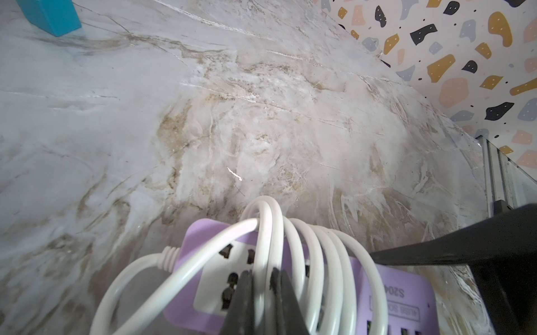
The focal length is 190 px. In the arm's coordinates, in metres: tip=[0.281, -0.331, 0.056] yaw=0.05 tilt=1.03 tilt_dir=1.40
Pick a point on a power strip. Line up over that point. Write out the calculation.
Power strip: at (403, 289)
Going straight down, the gripper lands at: (265, 280)
Offset right in the picture ≈ 0.084 m
Offset up in the picture ≈ -0.004 m
Picture right, in the arm's axes = (cos(yaw), sin(yaw)) = (cos(0.05), sin(0.05)) = (0.999, 0.050)
Picture up, in the arm's axes = (-sin(yaw), cos(yaw)) = (-0.050, 0.999)
Move = offset right × picture right + offset up × picture up = 0.084 × (0.999, 0.050) + (-0.004) × (-0.050, 0.999) = (0.084, 0.000) m
Goal = tip + move = (0.281, -0.331) + (0.084, 0.000) = (0.365, -0.331) m
Distance to move = √(0.084² + 0.000²) = 0.084 m
Lined up before moving (within 0.02 m)? 0.084 ≥ 0.02, so no
